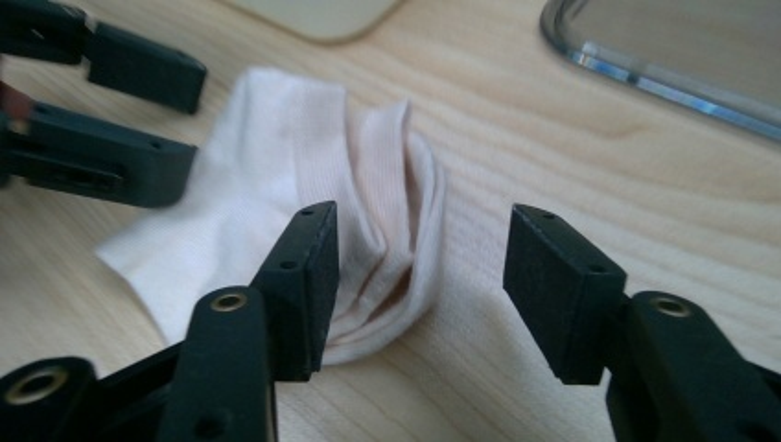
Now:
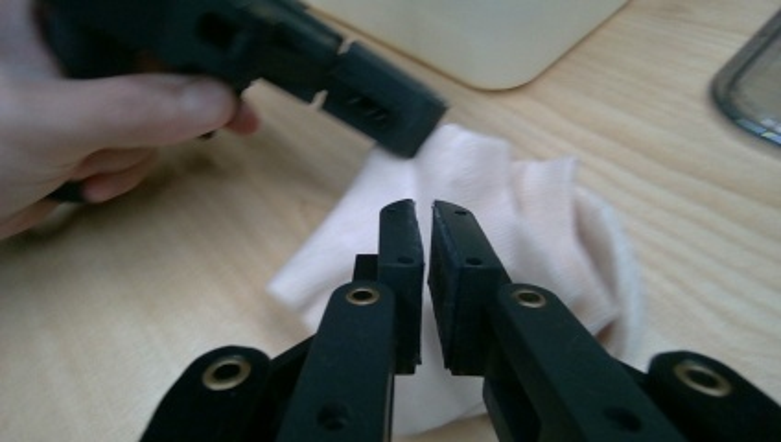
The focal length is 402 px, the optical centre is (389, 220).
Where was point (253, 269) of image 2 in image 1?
[69, 259]
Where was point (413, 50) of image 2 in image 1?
[248, 4]
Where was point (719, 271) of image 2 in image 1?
[532, 199]
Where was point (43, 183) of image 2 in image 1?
out of view
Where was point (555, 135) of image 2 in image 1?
[391, 81]
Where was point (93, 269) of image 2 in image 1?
out of view
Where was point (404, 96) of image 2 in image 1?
moved
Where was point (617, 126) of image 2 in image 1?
[452, 65]
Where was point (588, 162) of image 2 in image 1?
[421, 105]
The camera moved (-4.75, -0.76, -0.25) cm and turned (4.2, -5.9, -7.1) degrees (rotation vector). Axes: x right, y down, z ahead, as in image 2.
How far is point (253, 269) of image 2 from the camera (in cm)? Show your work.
Same point in image 1: (69, 259)
Lens distortion: small
Without the rotation = (69, 259) rotated by (-4.2, 5.9, 7.1) degrees = (126, 250)
Shift in x = 126 - 253 = -127 px
Pixels from centre = 126 - 389 = -263 px
Depth = (focal length * move right - pixels from centre * move ahead) / shift = (402 * (-4.75) - (-263) * (-0.25)) / (-127) = (-1909.5 - 65.75) / (-127) = -1975.25 / (-127) = 15.6 cm
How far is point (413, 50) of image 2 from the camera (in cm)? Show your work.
Same point in image 1: (248, 4)
Lens distortion: small
Without the rotation = (248, 4) rotated by (-4.2, 5.9, 7.1) degrees = (321, 33)
Shift in x = 321 - 413 = -92 px
Pixels from centre = 321 - 389 = -68 px
Depth = (focal length * move right - pixels from centre * move ahead) / shift = (402 * (-4.75) - (-68) * (-0.25)) / (-92) = (-1909.5 - 17) / (-92) = -1926.5 / (-92) = 20.9 cm
